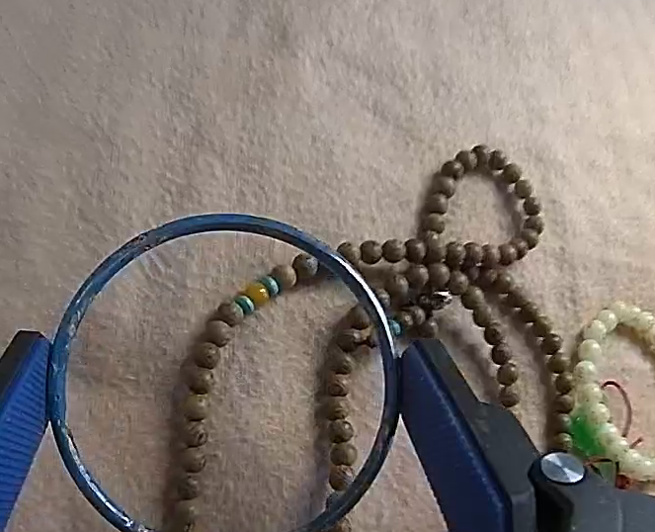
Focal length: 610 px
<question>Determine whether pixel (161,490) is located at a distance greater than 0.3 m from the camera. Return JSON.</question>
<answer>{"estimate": false}</answer>
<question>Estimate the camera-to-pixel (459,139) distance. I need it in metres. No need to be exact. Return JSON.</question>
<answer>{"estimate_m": 0.20}</answer>
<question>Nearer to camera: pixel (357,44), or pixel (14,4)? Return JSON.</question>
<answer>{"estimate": "pixel (14,4)"}</answer>
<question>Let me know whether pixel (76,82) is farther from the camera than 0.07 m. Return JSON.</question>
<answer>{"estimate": true}</answer>
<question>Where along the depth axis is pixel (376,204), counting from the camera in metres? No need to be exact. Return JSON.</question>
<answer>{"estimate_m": 0.18}</answer>
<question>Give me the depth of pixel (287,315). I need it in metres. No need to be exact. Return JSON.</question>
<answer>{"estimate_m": 0.16}</answer>
